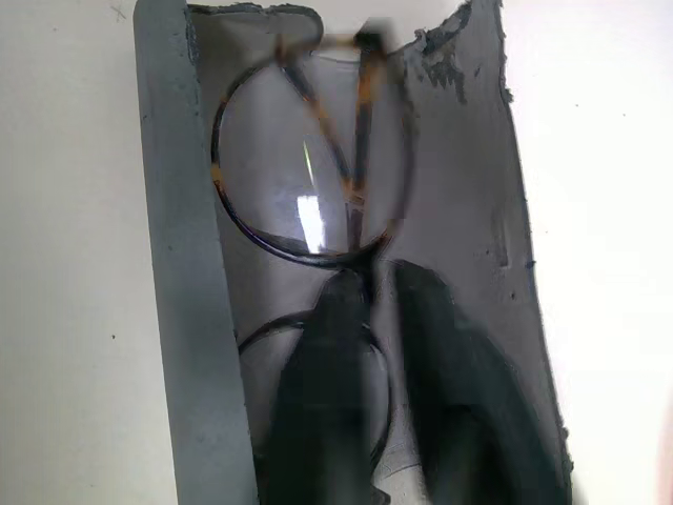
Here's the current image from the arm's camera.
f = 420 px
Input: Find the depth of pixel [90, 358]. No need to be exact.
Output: About 5 inches
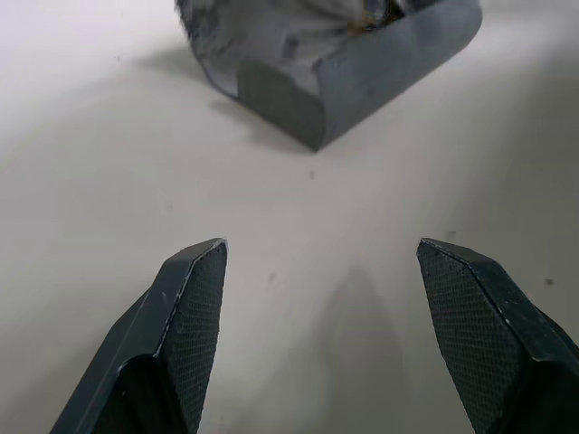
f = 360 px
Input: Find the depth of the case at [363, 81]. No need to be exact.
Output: About 6 inches
